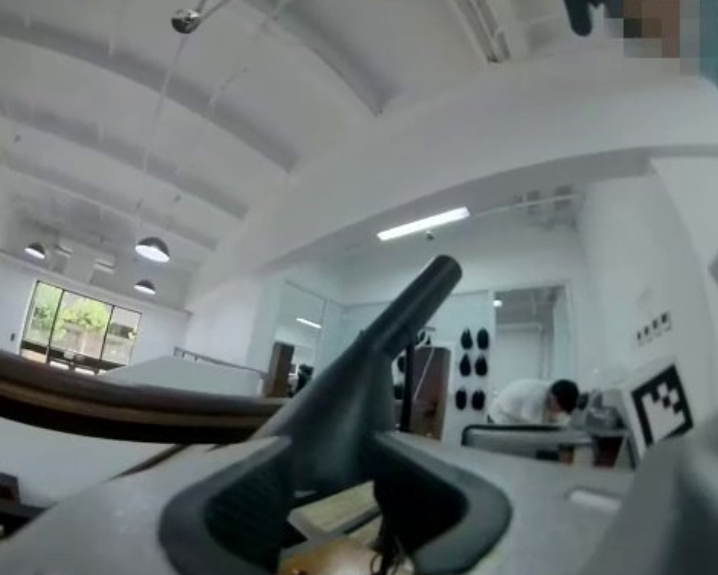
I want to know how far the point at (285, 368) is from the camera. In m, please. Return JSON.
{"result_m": 1.93}
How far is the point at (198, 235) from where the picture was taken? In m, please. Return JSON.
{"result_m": 4.51}
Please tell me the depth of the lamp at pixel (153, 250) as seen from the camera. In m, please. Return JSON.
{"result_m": 2.61}
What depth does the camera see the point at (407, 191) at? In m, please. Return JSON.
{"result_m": 1.53}
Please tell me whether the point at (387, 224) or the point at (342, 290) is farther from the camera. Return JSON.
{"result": "point at (342, 290)"}
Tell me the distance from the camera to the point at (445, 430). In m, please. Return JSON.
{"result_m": 2.65}
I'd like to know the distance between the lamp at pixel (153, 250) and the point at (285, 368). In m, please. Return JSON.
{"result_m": 2.75}
